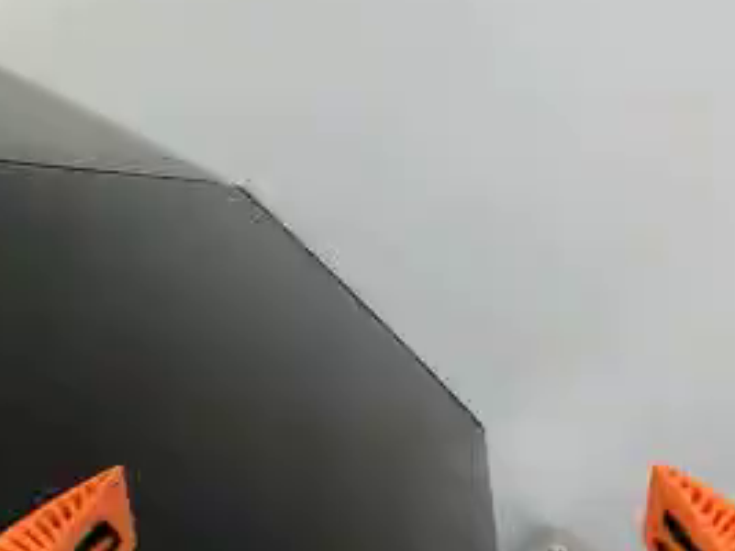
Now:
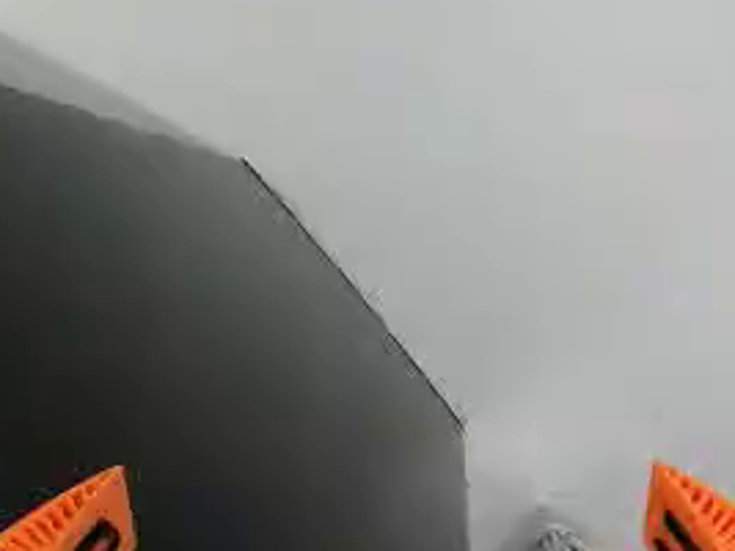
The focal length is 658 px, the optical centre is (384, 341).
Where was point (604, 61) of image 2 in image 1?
[599, 82]
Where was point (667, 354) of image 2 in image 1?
[667, 372]
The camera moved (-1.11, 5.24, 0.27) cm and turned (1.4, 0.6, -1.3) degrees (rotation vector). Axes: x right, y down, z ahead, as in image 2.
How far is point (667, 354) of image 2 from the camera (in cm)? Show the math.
In image 1: (667, 372)
Lens distortion: small
With the camera's turn undone = (667, 372) rotated by (-1.4, -0.6, 1.3) degrees = (658, 394)
Disparity in y = 394 - 354 = 40 px
Pixels from centre = 394 - 341 = 53 px
Depth = (focal length * move down - pixels from centre * move ahead) / disparity = (658 * 5.24 - 53 * 0.27) / 40 = (3447.92 - 14.31) / 40 = 3433.61 / 40 = 85.8 cm
